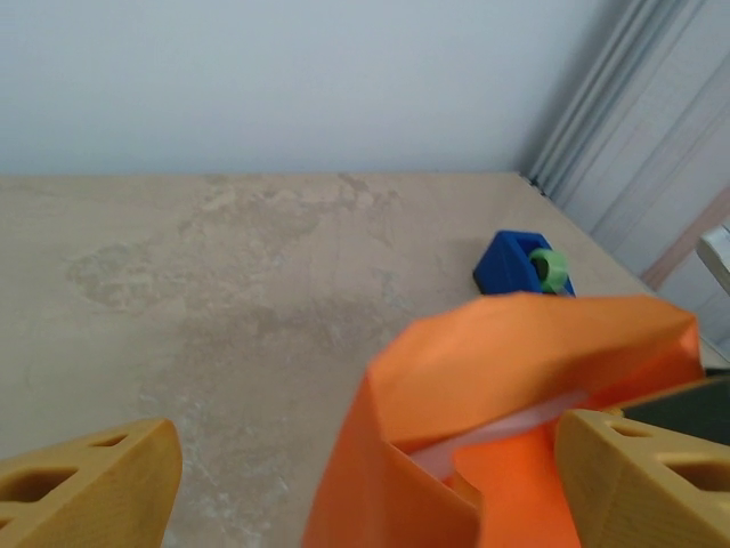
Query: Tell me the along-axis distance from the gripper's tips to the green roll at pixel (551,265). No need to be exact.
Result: That'd be 32 cm.
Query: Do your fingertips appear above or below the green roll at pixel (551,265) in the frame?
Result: The fingertips appear below the green roll at pixel (551,265) in the frame.
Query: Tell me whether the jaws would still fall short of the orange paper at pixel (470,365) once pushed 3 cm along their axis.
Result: yes
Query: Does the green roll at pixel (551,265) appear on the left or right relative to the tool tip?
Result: For the green roll at pixel (551,265), it's right.
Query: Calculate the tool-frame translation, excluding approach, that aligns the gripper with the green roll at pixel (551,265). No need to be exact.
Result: To center the green roll at pixel (551,265) on the tool axis, the gripper moves 18 cm right and 11 cm down.
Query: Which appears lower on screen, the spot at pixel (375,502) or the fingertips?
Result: In the image, the spot at pixel (375,502) appears lower than the fingertips.
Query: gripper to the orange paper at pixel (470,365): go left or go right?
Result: Should be right.
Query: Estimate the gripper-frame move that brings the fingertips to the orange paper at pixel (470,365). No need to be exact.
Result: Move 4 cm right, 3 cm down and 6 cm forward.
